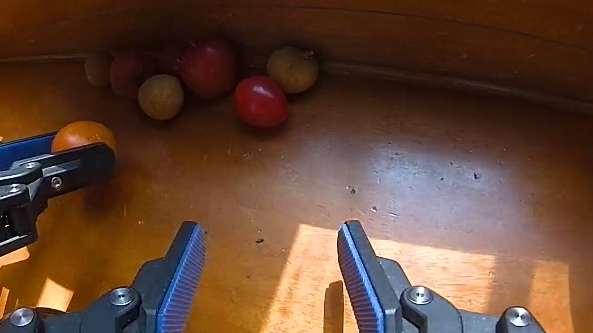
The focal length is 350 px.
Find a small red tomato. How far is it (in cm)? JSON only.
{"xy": [261, 103], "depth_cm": 16.4}
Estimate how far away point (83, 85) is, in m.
0.235
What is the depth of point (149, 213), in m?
0.169
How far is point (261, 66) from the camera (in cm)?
19.7
